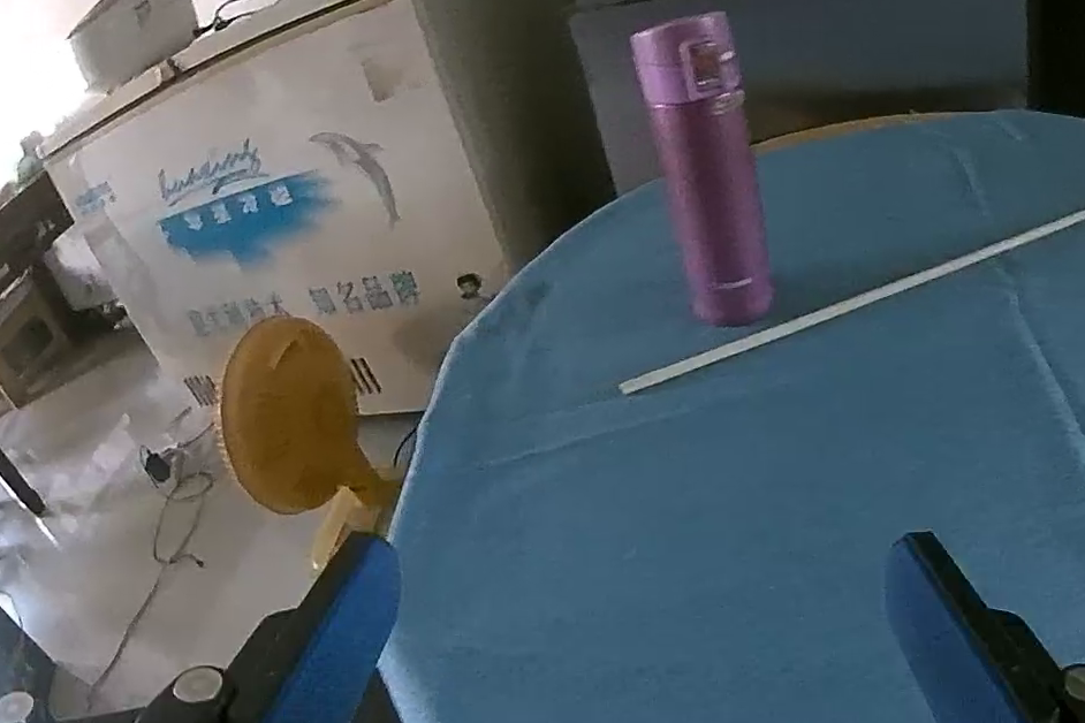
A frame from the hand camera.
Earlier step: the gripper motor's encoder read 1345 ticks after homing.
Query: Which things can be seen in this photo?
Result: A purple flask and a long white stick on a blue-covered round table, a yellow-orange rounded object, a large white box-like appliance with printed writing, loose cables on the floor and two blue-and-black gripper fingers.
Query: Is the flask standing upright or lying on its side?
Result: Standing upright
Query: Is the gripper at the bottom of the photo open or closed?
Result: Open
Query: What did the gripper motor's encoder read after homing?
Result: It read 1345 ticks after homing.
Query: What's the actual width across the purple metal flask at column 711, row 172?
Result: around 6.0 cm
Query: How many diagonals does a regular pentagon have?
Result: A regular pentagon has five diagonals.
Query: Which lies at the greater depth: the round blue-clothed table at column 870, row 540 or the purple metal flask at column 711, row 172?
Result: the purple metal flask
